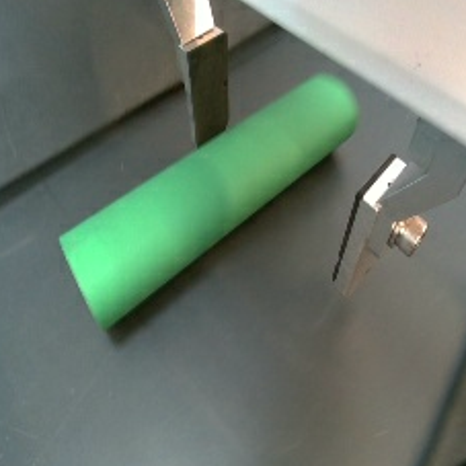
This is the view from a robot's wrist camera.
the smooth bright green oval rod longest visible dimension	150 millimeters
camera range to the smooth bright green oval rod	123 millimeters
